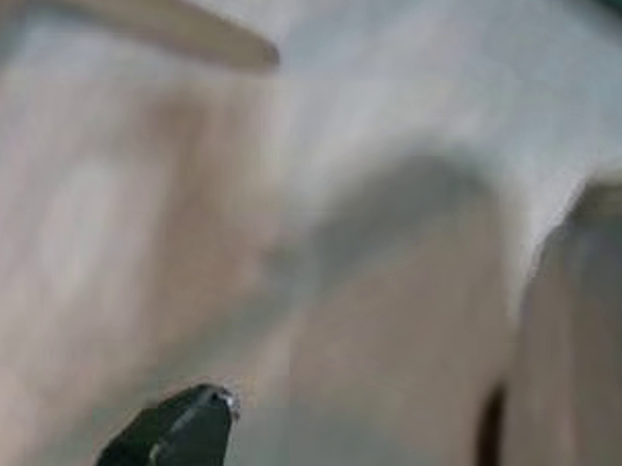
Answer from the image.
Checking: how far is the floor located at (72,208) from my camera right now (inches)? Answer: Approximately 23.8 inches.
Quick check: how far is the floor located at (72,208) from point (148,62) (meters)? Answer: About 0.112 meters.
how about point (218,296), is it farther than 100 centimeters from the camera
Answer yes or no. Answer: No
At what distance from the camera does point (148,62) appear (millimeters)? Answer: Roughly 602 millimeters.
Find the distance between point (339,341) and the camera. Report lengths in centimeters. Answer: 56.3 centimeters, roughly.
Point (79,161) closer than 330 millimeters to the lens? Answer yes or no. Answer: No
